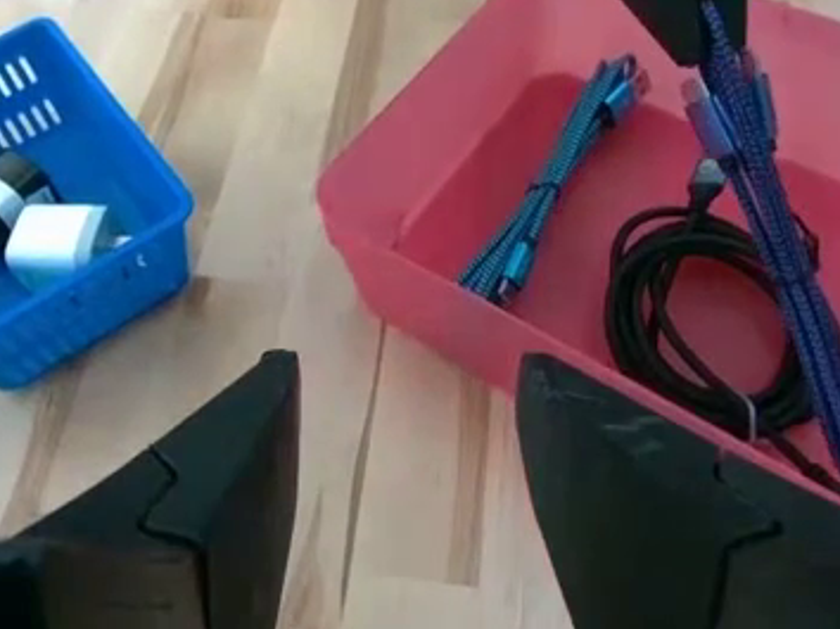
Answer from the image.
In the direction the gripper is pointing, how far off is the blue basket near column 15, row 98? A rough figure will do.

279 millimetres.

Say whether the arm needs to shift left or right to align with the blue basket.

Left.

